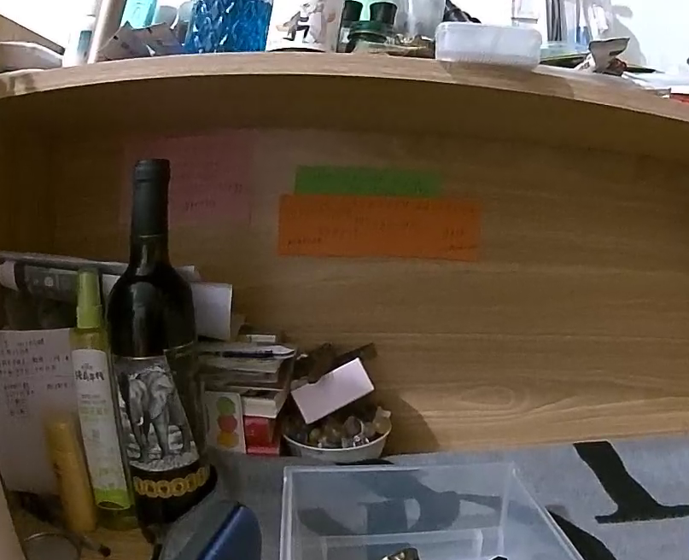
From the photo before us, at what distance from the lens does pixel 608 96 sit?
303 millimetres

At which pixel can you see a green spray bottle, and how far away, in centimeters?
(95, 395), 37.9 centimeters

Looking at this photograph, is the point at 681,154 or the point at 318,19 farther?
the point at 681,154

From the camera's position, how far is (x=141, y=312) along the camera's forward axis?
0.351 m

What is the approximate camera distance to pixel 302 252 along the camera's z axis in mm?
539

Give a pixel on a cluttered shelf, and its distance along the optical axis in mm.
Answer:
(394, 88), 333 mm

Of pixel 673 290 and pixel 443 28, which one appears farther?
pixel 673 290

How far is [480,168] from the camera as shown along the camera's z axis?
524mm

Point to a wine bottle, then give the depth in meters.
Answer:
(154, 352), 0.350 meters

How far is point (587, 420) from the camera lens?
557 millimetres

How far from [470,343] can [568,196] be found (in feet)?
0.634

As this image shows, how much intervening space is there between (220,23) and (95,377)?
272mm

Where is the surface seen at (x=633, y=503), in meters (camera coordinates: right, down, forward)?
(0.256, 0.201, 0.390)

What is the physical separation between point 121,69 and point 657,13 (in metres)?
0.592

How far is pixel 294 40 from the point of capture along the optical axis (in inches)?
13.06

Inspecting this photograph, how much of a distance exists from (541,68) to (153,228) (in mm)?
284

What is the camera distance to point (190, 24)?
34.2cm

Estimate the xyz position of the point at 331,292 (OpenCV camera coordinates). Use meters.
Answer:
(-0.013, 0.012, 0.543)

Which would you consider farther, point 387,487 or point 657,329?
point 657,329

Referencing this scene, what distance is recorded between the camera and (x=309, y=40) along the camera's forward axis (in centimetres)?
33.2
